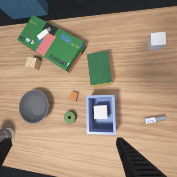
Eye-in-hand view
How much reach is still needed along the approach axis to get level with the bin @ (101, 123)? I need it in cm. Just the number. Answer: 24.0
Left/right offset of the bowl @ (33, 106) with respect to the end effector? I need it in cm. Just the number. Count right as positive. Answer: -13.9
how far forward must the claw go to be level with the cube @ (100, 112)
I need it in cm. Just the number. Answer: 22.9
How far must the end effector move forward until its tips are level with the battery @ (155, 119)? I need it in cm. Just the number. Answer: 20.7
Would moving the gripper 50 cm in its pointing direction leave it still before the bowl @ (33, 106)? Answer: No.
